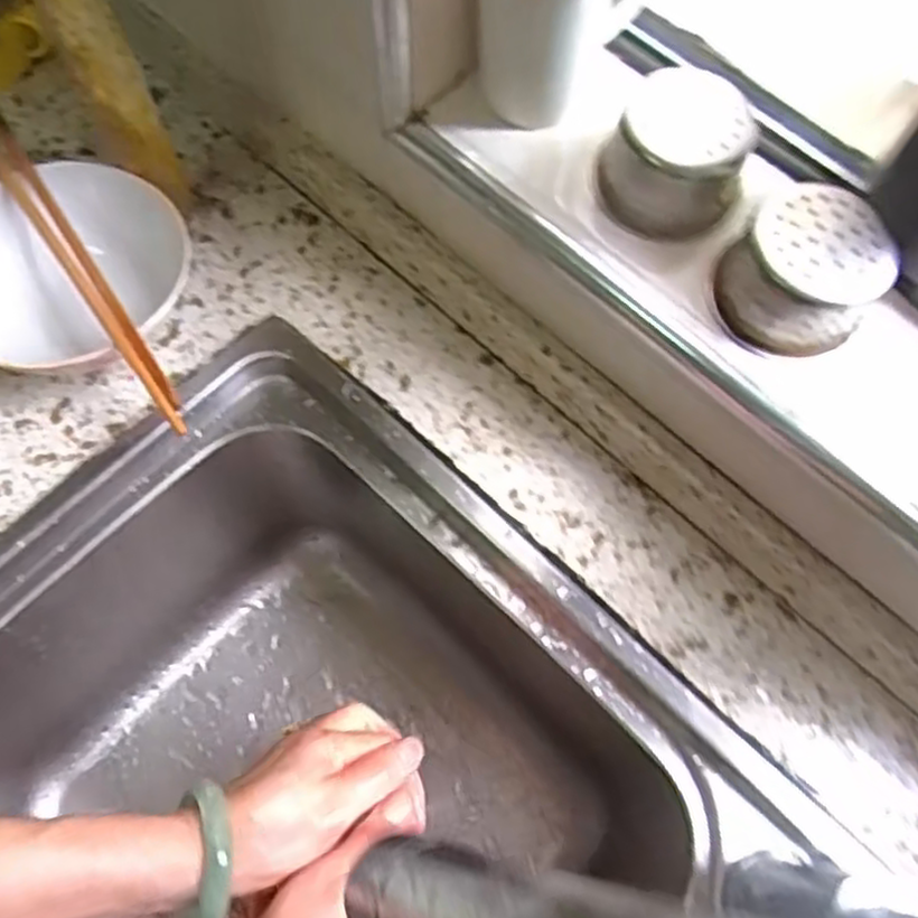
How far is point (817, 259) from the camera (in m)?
0.345
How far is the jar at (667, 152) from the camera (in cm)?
39.2
